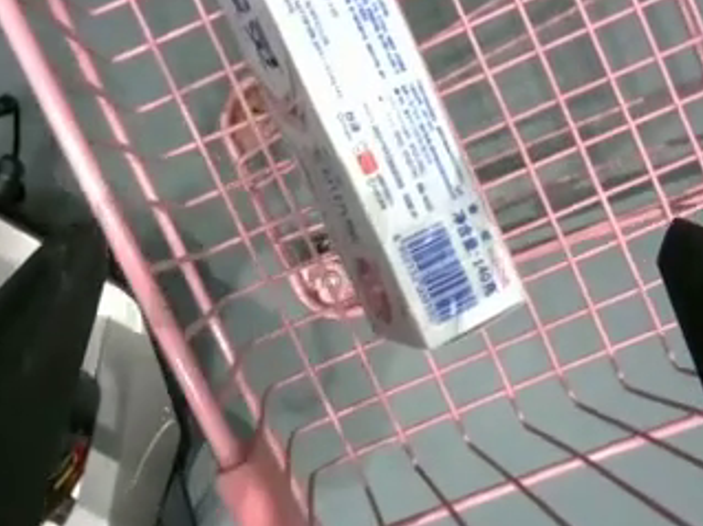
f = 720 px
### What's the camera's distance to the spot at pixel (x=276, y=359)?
The spot at pixel (x=276, y=359) has a depth from the camera of 89.2 cm.

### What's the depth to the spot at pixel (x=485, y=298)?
The spot at pixel (x=485, y=298) appears at a camera distance of 26.3 cm.

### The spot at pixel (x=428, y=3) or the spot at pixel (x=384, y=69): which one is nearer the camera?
Between the spot at pixel (x=428, y=3) and the spot at pixel (x=384, y=69), the one that comes first in depth is the spot at pixel (x=384, y=69).

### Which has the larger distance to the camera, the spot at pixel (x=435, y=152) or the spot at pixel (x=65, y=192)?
Depth comparison of the spot at pixel (x=435, y=152) and the spot at pixel (x=65, y=192): the farther is the spot at pixel (x=65, y=192).

